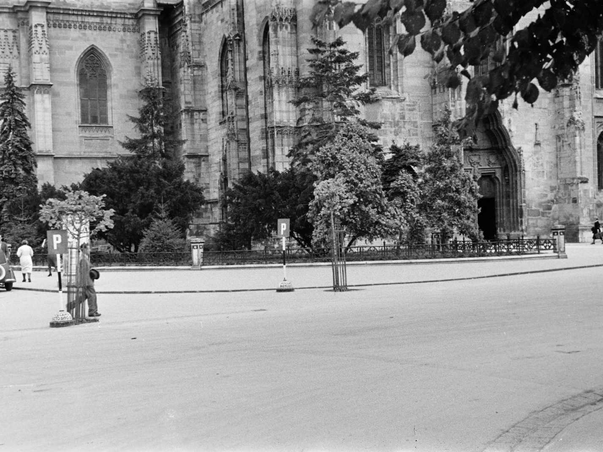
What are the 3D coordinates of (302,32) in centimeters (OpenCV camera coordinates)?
(5, -985, 4022)

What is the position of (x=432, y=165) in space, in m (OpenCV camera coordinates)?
(5.46, -2.53, 33.05)

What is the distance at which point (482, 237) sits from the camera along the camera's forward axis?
1328 inches

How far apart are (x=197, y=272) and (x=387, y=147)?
15016 millimetres

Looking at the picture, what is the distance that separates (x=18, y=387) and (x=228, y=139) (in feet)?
127

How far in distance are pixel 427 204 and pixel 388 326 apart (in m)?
20.9

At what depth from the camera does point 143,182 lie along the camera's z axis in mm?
38023

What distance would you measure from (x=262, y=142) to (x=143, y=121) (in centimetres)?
1106

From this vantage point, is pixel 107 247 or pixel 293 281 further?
pixel 107 247

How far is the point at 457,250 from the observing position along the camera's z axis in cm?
3237

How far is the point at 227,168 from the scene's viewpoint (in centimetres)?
4769

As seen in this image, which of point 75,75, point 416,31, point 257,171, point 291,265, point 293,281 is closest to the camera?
point 416,31

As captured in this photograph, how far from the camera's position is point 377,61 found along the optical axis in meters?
42.5

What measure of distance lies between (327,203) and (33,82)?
2848 cm

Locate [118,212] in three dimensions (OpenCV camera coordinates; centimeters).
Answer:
(-882, -63, 3794)

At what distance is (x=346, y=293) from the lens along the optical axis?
19.9 m

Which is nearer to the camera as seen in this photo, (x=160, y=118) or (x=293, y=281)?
(x=293, y=281)

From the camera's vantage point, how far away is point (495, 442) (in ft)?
21.1

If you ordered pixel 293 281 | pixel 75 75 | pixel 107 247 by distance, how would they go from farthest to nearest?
1. pixel 75 75
2. pixel 107 247
3. pixel 293 281

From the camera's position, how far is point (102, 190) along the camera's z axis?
37.6 m

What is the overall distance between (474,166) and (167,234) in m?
14.5

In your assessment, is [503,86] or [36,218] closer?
[503,86]

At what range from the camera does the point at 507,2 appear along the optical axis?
592 cm
